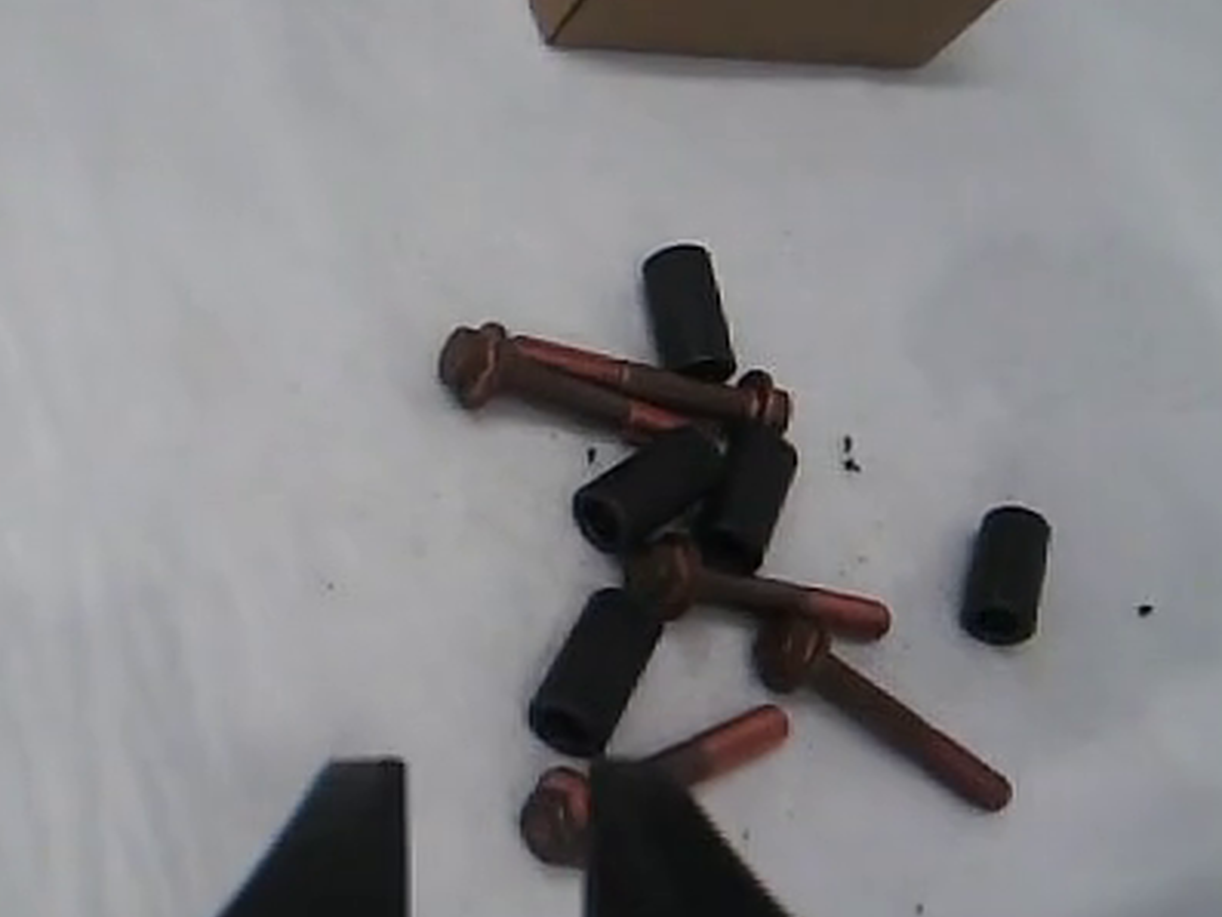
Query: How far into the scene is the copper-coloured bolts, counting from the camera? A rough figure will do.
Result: About 350 millimeters.
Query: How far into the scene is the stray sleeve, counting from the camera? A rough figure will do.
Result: About 386 millimeters.
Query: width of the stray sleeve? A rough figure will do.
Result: Looks like 19 millimeters.
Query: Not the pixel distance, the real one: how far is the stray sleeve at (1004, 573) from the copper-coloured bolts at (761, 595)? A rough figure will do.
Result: Roughly 77 millimeters in a straight line.
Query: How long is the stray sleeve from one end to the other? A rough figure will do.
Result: It's 38 millimeters long.
